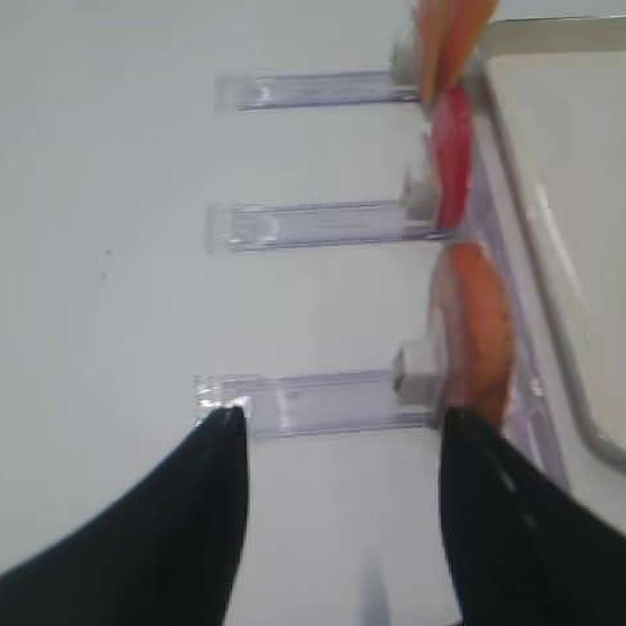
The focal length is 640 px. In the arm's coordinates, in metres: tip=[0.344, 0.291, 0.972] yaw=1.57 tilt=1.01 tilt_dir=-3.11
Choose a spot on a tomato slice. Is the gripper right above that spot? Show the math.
Tomato slice: pixel (451, 178)
Spot straight below the gripper: (362, 617)
Offset right in the image ≈ 0.056 m
Offset up in the image ≈ 0.209 m
Image right, in the arm's axes = (cos(yaw), sin(yaw)) = (cos(1.57), sin(1.57)) = (0.001, 1.000)
Image up, in the arm's axes = (-sin(yaw), cos(yaw)) = (-1.000, 0.001)
Move = offset right × image right + offset up × image up = 0.056 × (0.001, 1.000) + 0.209 × (-1.000, 0.001) = (-0.209, 0.056) m
New position = tip + move = (0.344, 0.291) + (-0.209, 0.056) = (0.135, 0.347) m
Distance to move = √((-0.209)² + 0.056²) = 0.216 m
Lined up (within 0.02 m)? 0.216 ≥ 0.02, so no
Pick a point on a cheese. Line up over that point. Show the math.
Cheese: pixel (449, 33)
Spot straight below the gripper: (362, 617)
Offset right in the image ≈ 0.069 m
Offset up in the image ≈ 0.343 m
Image right, in the arm's axes = (cos(yaw), sin(yaw)) = (cos(1.57), sin(1.57)) = (0.001, 1.000)
Image up, in the arm's axes = (-sin(yaw), cos(yaw)) = (-1.000, 0.001)
Move = offset right × image right + offset up × image up = 0.069 × (0.001, 1.000) + 0.343 × (-1.000, 0.001) = (-0.343, 0.069) m
New position = tip + move = (0.344, 0.291) + (-0.343, 0.069) = (0.001, 0.360) m
Distance to move = √((-0.343)² + 0.069²) = 0.350 m
Lined up to begin with (within 0.02 m)? 0.350 ≥ 0.02, so no
